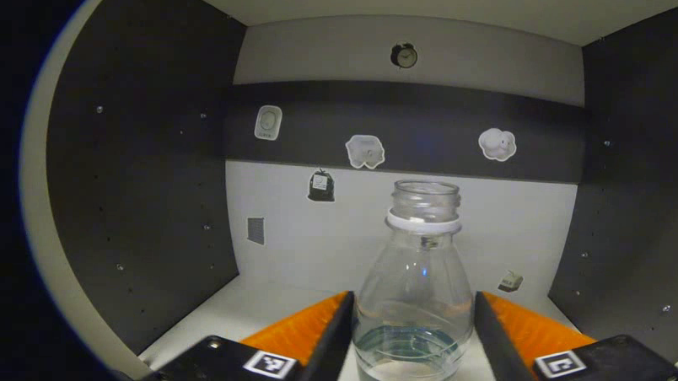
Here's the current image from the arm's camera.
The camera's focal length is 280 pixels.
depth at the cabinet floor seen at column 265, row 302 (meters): 0.332
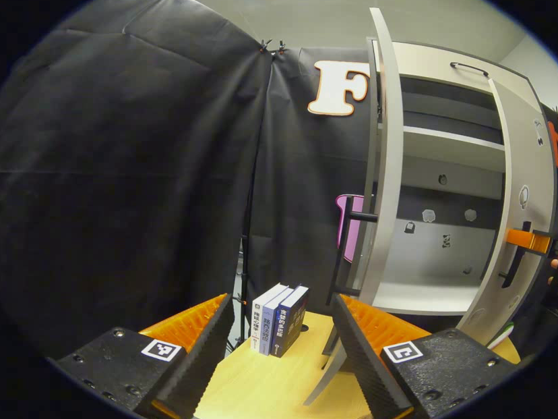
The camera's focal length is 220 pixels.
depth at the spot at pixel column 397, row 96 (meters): 0.144
